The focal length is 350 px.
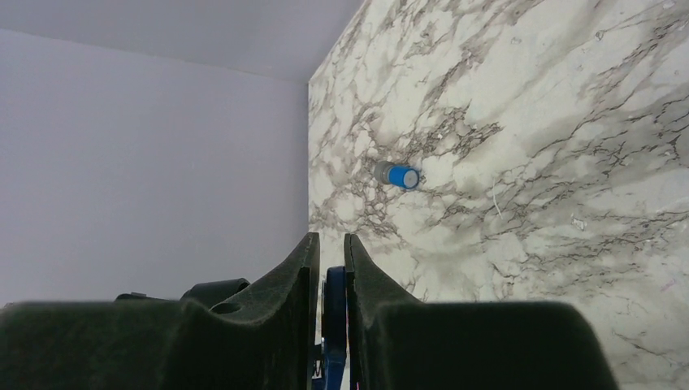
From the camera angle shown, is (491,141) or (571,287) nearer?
(571,287)

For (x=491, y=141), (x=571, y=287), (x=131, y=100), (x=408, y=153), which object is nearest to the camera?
(x=571, y=287)

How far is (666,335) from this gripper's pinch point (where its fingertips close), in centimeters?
22.8

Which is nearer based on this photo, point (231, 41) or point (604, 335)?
point (604, 335)

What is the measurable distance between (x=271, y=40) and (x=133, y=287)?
576 mm

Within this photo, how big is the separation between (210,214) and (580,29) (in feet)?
2.336

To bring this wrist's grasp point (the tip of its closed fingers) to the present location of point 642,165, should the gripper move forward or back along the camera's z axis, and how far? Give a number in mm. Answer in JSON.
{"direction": "forward", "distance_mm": 87}

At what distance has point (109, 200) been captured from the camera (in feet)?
2.269

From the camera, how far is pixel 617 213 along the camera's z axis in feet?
0.814

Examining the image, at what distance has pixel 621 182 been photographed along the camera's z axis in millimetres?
247

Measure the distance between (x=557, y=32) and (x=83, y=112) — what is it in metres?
0.817

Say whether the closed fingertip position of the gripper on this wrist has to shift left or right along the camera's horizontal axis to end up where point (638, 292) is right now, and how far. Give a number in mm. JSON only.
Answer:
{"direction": "right", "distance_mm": 201}

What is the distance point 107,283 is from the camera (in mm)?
665

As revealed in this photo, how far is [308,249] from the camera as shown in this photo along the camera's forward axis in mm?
121

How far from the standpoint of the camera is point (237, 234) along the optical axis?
2.588ft

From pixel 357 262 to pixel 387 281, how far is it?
16mm

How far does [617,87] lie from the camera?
252 millimetres

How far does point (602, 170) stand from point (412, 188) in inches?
8.85

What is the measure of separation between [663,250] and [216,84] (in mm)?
848

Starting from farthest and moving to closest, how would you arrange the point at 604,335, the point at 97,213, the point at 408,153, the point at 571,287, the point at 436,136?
the point at 97,213 → the point at 408,153 → the point at 436,136 → the point at 571,287 → the point at 604,335

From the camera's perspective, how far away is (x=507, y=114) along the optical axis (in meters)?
0.338

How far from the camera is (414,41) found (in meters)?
0.485

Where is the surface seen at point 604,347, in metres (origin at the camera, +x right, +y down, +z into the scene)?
(0.185, 0.108, 0.250)

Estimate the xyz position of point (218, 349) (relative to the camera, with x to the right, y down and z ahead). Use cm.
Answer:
(-1.5, 1.8, 4.1)

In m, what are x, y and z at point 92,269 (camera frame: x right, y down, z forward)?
(-0.480, 0.136, 0.659)

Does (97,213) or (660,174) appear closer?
(660,174)

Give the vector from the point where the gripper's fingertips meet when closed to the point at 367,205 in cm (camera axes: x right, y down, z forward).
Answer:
(4.0, -0.6, 42.6)
